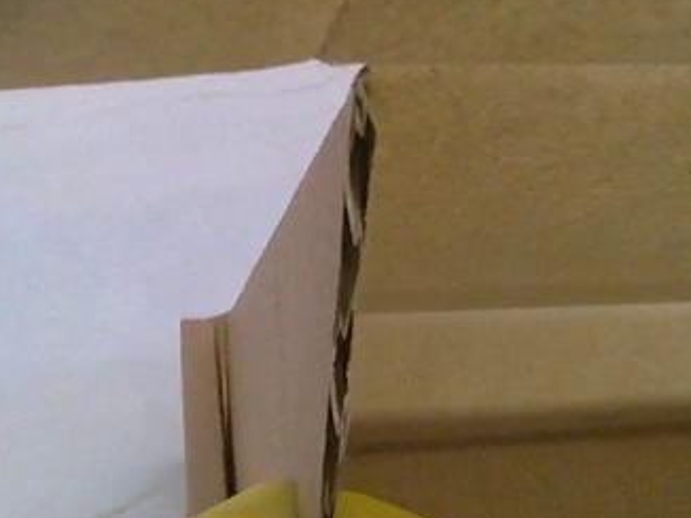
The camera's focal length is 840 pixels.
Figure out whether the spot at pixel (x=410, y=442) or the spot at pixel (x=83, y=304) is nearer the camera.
spot at pixel (x=410, y=442)
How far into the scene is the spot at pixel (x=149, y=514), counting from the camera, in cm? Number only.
22.1
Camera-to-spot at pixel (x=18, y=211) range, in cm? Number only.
31.8
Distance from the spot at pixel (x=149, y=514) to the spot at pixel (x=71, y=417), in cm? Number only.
4.2
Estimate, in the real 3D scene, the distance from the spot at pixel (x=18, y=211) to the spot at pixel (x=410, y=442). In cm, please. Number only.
18.1
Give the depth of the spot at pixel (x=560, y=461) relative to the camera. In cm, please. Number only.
24.0
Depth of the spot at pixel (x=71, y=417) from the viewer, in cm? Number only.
24.3
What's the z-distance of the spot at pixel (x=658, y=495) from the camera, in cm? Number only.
23.6
